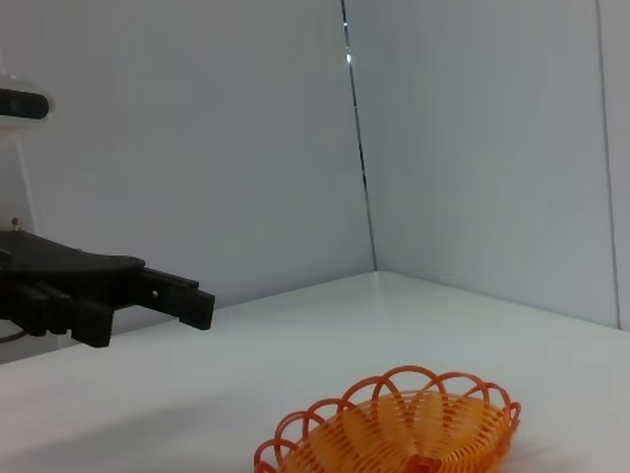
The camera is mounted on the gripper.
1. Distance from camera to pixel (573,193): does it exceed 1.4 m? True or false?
False
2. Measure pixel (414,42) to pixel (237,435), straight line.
About 0.496 m
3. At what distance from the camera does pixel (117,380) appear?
About 0.741 m
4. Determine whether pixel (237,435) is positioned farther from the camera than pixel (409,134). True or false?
False
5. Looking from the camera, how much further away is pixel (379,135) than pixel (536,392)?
About 0.412 m
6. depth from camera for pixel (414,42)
About 0.876 m
